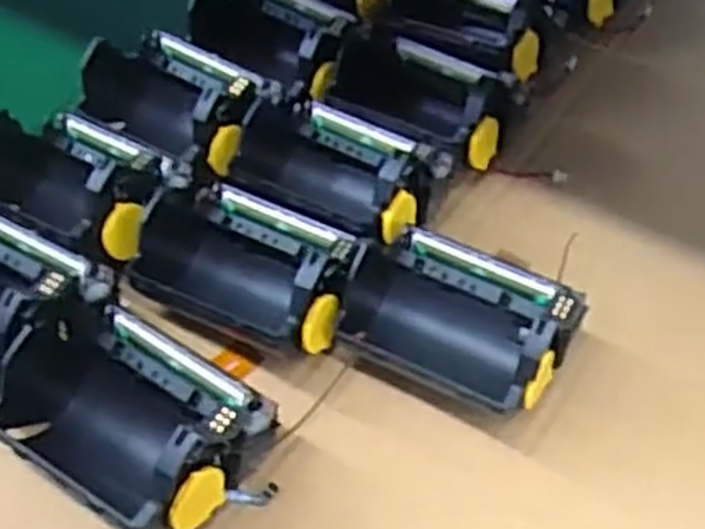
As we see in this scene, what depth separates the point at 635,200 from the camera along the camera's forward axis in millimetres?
369

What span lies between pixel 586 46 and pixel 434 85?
0.09 meters

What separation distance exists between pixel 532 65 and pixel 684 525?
0.20 m

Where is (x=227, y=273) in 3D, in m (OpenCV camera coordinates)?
(-0.045, 0.003, 0.324)

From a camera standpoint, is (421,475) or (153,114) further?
(153,114)

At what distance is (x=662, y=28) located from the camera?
1.407 ft

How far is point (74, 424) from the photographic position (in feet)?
0.94

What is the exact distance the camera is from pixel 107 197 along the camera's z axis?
0.31m

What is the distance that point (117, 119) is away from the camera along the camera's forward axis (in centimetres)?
37.8

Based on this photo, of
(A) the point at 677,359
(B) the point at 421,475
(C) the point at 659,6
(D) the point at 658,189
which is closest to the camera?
(B) the point at 421,475

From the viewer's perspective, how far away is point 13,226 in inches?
12.08

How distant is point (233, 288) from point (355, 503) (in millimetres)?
89

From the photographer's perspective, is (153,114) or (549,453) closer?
(549,453)

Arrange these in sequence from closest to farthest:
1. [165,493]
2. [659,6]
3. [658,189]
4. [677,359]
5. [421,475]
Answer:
1. [165,493]
2. [421,475]
3. [677,359]
4. [658,189]
5. [659,6]

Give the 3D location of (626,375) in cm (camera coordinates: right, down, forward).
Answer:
(9.5, 3.9, 30.8)

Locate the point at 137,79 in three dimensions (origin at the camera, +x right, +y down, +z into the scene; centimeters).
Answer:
(-9.1, -7.8, 38.3)

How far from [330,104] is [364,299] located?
0.09 metres

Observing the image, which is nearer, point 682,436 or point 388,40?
point 682,436

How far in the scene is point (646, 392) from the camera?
305 millimetres

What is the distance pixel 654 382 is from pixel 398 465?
0.315ft

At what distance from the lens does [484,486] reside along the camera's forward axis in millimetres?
280

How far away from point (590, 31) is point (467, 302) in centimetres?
18.5

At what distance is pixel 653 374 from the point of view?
1.015 feet
